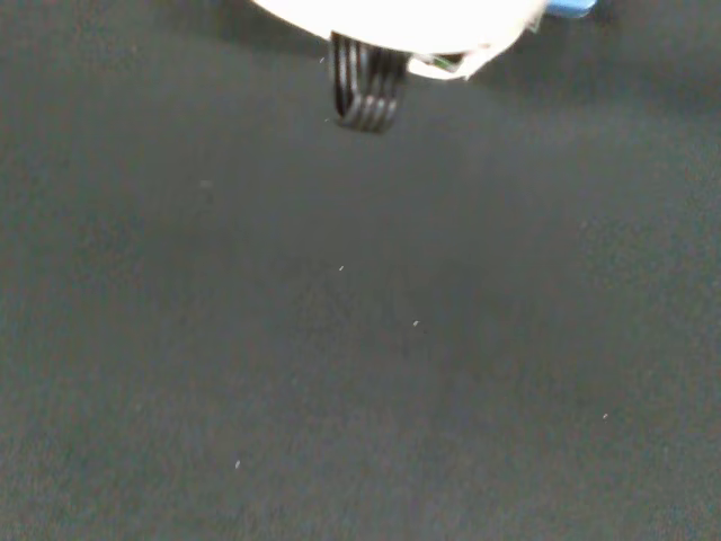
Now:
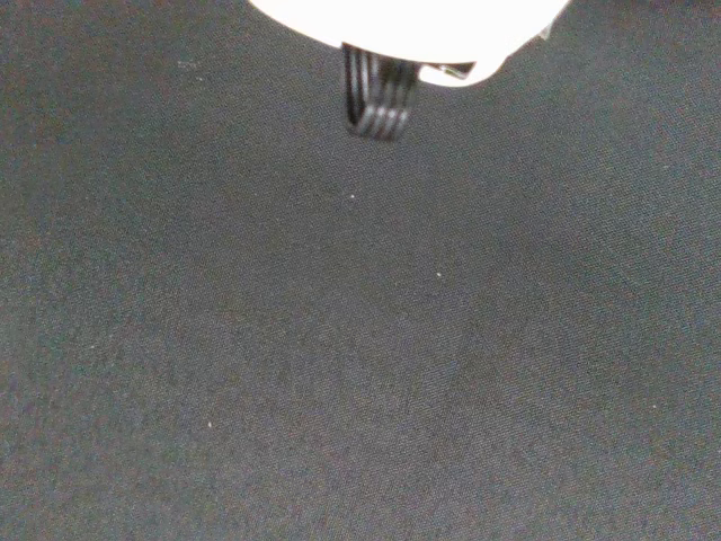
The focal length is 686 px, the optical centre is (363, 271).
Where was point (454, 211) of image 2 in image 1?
[422, 271]
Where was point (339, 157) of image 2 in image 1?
[328, 237]
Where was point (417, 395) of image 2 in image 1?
[407, 424]
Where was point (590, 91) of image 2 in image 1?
[517, 172]
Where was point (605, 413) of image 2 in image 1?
[565, 426]
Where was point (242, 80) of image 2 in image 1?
[249, 187]
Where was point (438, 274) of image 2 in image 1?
[416, 322]
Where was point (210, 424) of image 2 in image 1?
[236, 464]
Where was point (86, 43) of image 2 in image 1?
[128, 171]
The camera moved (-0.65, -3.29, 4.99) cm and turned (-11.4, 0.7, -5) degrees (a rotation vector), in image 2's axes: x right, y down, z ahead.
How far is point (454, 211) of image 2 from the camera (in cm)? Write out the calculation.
Same point in image 1: (422, 271)
Lens distortion: small
Without the rotation = (422, 271) rotated by (11.4, -0.7, 5) degrees = (420, 138)
Disparity in y = 138 − 211 = -73 px
Pixels from centre = 138 − 271 = -133 px
Depth = (focal length × move down − pixels from centre × move ahead) / disparity = (686 × (-3.29) − (-133) × 4.99) / (-73) = (-2256.94 − (-663.67)) / (-73) = -1593.27 / (-73) = 21.8 cm
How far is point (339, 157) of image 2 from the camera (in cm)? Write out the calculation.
Same point in image 1: (328, 237)
Lens distortion: small
Without the rotation = (328, 237) rotated by (11.4, -0.7, 5) degrees = (328, 94)
Disparity in y = 94 − 157 = -63 px
Pixels from centre = 94 − 271 = -177 px
Depth = (focal length × move down − pixels from centre × move ahead) / disparity = (686 × (-3.29) − (-177) × 4.99) / (-63) = (-2256.94 − (-883.23)) / (-63) = -1373.71 / (-63) = 21.8 cm
